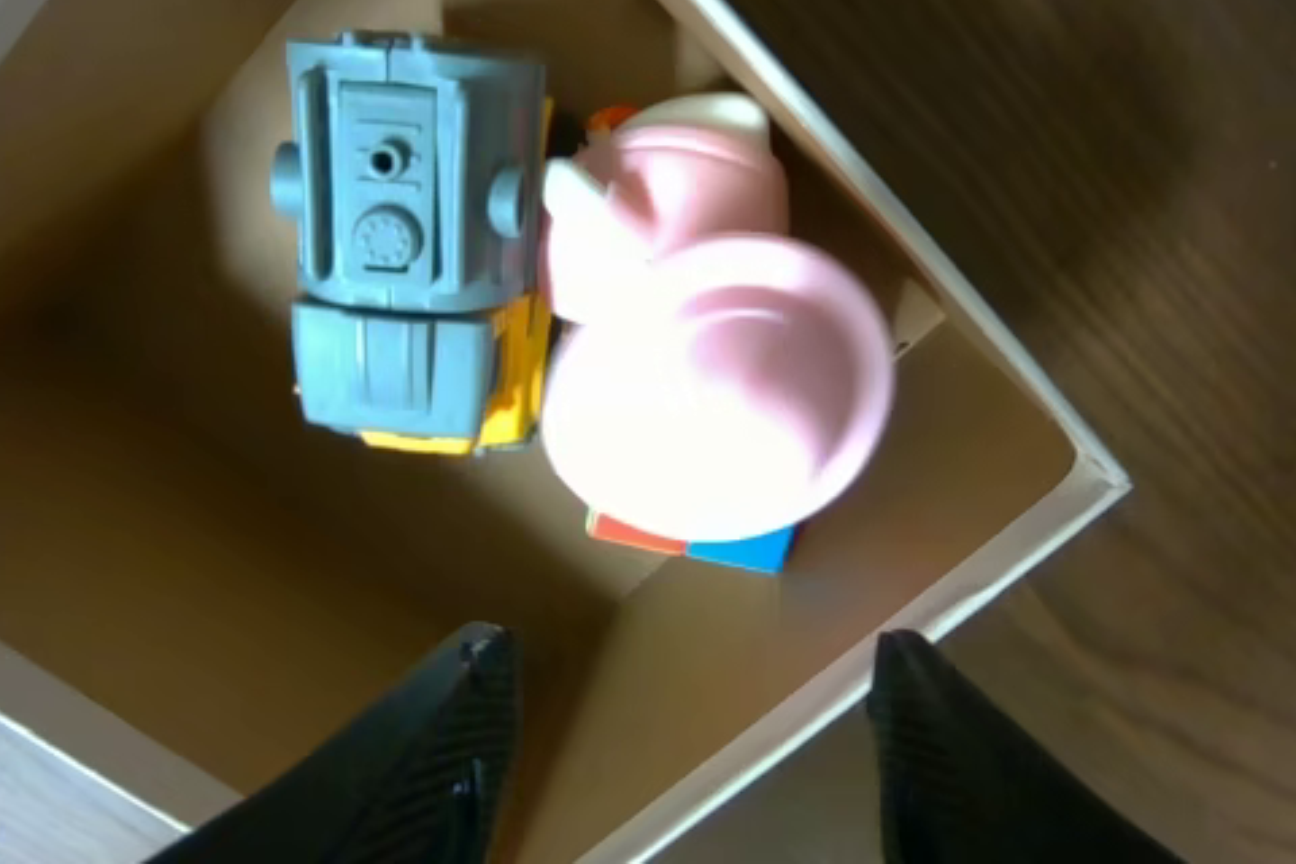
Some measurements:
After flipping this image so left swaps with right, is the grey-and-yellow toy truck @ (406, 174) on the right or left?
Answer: right
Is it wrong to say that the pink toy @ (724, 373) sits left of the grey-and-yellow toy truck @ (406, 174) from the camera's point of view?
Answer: yes
